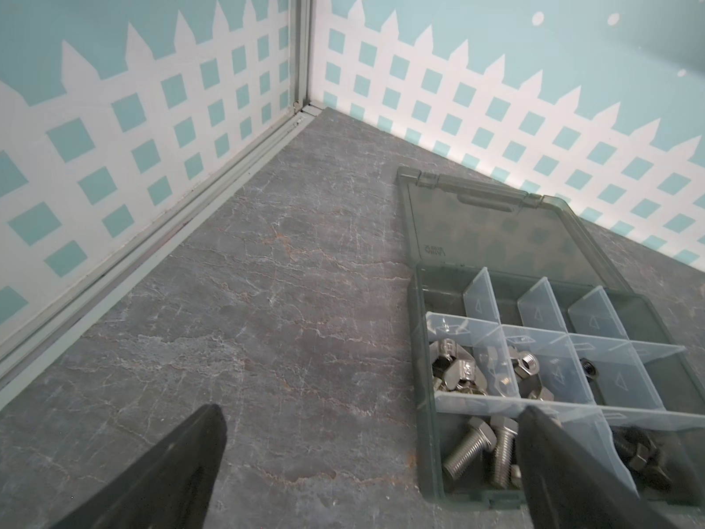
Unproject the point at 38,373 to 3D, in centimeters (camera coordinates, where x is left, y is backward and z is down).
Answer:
(24.6, -24.8, 7.9)

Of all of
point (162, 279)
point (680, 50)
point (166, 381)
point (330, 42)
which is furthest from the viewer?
point (330, 42)

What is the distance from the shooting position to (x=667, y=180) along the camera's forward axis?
447 mm

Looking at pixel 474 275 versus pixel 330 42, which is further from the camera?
pixel 330 42

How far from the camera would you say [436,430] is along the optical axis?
0.22m

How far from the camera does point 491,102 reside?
1.560 ft

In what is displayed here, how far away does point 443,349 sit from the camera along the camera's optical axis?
0.970 feet

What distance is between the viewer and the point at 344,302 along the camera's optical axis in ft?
1.08

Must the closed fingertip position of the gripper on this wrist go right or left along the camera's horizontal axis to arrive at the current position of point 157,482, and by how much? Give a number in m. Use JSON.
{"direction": "left", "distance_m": 0.051}

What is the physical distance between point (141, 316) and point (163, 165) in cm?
19.4

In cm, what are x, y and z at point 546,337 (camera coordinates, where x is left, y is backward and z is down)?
(-19.5, -28.8, 6.8)

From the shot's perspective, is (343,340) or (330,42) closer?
(343,340)

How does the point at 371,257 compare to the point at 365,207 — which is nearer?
the point at 371,257

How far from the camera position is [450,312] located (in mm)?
341

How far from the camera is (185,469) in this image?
0.08 meters

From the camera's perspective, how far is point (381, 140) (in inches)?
20.57

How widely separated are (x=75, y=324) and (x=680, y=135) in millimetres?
792

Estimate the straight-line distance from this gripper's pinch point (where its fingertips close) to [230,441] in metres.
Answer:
0.20

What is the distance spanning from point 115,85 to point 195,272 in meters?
0.18

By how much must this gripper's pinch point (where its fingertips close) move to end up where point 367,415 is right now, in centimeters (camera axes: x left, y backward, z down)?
(-1.0, -17.2, 7.8)

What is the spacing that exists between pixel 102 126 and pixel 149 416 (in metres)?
0.26

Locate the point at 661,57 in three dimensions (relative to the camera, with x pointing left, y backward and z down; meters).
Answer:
(-0.412, -0.363, -0.258)

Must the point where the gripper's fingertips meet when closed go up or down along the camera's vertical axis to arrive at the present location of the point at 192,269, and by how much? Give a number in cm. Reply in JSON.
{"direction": "up", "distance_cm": 4.4}

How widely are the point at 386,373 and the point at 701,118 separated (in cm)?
55.2

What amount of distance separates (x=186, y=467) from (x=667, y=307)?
603 millimetres

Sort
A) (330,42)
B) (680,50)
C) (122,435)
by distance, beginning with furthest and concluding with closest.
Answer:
(330,42) > (680,50) > (122,435)

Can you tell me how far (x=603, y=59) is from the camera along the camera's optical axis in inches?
15.22
